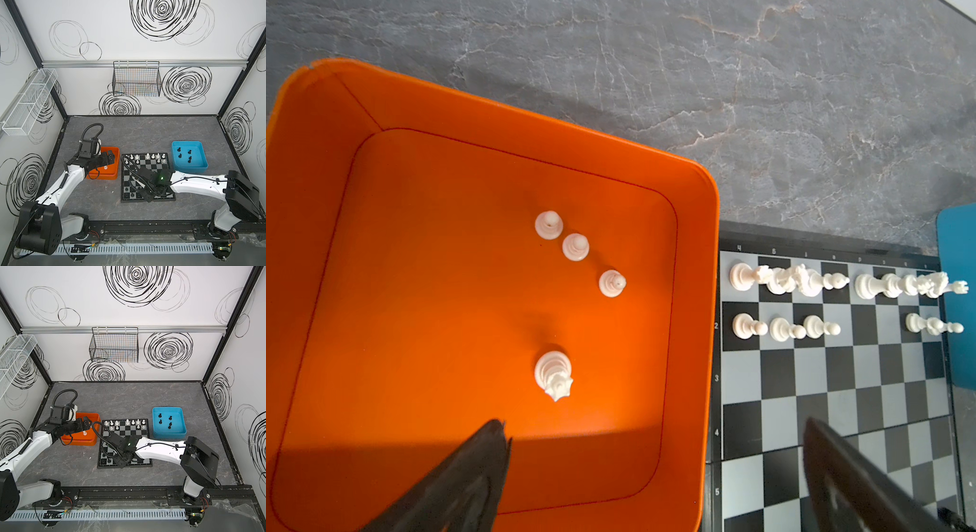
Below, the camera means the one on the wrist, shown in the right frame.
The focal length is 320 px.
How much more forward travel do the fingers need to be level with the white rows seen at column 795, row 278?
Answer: about 4.8 inches
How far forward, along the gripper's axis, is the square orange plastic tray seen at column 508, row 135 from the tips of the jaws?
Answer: about 4.4 inches
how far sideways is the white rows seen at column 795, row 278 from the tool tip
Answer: right by 3.8 inches
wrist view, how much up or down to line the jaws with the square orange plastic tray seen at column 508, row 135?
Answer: up by 2.5 inches
